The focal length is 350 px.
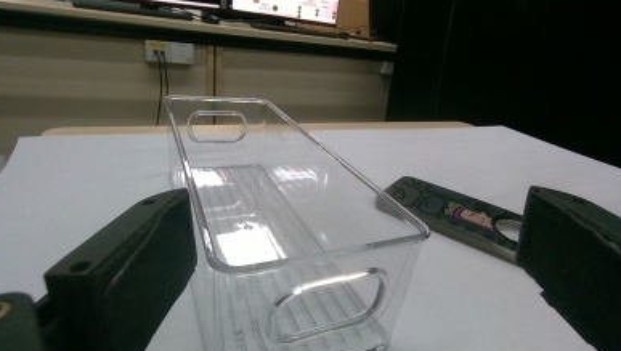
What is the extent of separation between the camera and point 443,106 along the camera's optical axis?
1.631 meters

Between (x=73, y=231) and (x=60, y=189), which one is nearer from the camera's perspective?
(x=73, y=231)

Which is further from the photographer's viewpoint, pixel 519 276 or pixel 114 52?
pixel 114 52

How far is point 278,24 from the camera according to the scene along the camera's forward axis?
1.863 meters

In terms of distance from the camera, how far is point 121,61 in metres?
1.307

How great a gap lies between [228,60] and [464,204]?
1388 millimetres

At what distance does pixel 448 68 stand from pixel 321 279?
162.5 centimetres

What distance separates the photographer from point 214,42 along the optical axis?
1.144 m

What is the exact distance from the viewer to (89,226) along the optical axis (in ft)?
0.849

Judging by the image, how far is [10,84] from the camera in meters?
1.185

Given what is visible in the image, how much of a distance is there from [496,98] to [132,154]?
5.120 ft

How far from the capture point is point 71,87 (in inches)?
49.94

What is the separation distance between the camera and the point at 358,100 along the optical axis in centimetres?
194.4

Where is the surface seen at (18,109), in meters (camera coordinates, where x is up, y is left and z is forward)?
(0.226, 1.004, 1.223)

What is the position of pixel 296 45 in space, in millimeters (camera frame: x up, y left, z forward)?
(477, 52, 1284)

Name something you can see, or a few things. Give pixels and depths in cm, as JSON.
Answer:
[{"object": "wall socket", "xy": [170, 52], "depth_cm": 136.3}]

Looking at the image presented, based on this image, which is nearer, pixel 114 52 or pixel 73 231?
pixel 73 231

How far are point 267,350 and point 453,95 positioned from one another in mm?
1695
